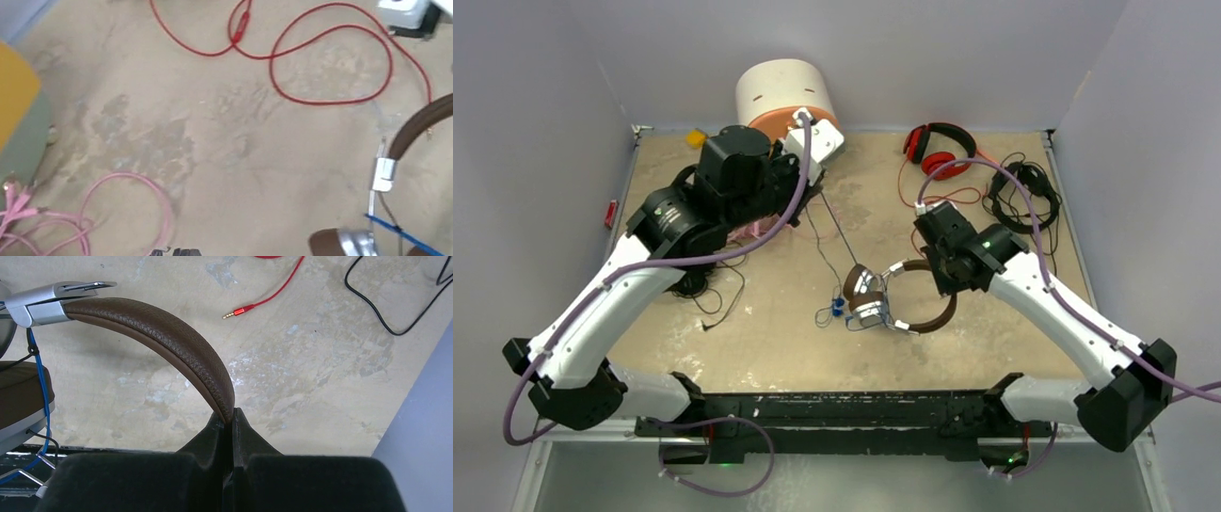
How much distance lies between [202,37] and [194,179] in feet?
0.610

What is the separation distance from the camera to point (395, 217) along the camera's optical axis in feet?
1.684

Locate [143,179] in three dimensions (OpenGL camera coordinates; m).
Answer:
(-0.097, -0.060, -0.569)

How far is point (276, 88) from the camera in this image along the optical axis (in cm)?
59.1

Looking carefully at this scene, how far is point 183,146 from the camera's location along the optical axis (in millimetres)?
579

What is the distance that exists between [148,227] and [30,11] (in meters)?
0.358

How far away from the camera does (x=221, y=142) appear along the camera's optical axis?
0.574 m

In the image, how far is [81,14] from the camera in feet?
2.224

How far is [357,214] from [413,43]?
0.699ft

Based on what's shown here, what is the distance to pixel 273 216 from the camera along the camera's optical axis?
1.741ft

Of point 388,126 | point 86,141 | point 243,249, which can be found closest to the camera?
point 243,249

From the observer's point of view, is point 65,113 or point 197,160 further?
point 65,113

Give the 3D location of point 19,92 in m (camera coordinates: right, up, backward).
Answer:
(-0.211, 0.035, -0.499)

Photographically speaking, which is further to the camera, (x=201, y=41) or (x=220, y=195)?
(x=201, y=41)

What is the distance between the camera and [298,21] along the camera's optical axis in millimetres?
623

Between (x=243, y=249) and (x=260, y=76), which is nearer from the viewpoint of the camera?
(x=243, y=249)

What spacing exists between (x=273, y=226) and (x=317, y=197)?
2.22 inches

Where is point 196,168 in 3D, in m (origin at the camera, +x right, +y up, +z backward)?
(-0.035, -0.048, -0.566)

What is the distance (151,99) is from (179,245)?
0.184m

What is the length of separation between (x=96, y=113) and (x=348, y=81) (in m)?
0.305

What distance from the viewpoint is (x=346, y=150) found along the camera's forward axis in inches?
21.63

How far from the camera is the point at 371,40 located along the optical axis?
599mm

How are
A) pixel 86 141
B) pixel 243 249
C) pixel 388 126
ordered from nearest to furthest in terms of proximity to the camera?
pixel 243 249
pixel 388 126
pixel 86 141
